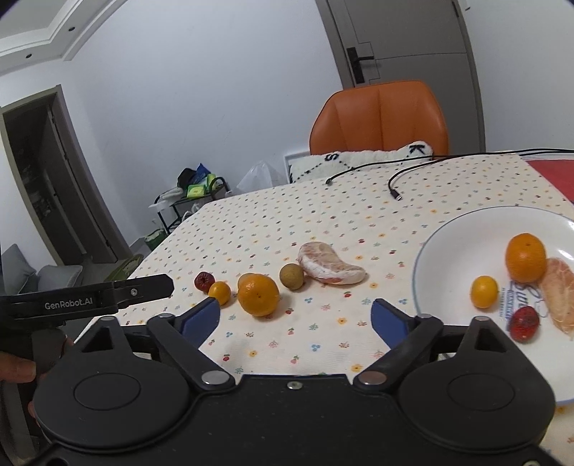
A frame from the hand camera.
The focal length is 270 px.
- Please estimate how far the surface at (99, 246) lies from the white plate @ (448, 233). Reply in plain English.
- About 3.27 metres, straight-line.
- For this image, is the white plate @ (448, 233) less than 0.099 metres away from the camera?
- No.
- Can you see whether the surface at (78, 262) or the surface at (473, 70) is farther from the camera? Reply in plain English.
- The surface at (78, 262) is farther.
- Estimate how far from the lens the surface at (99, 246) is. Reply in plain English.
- About 2.46 metres.
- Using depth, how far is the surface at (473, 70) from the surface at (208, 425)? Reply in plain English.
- They're about 1.88 metres apart.
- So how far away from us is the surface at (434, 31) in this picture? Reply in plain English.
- 1.08 metres from the camera.
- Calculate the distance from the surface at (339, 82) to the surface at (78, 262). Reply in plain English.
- 3.71 metres
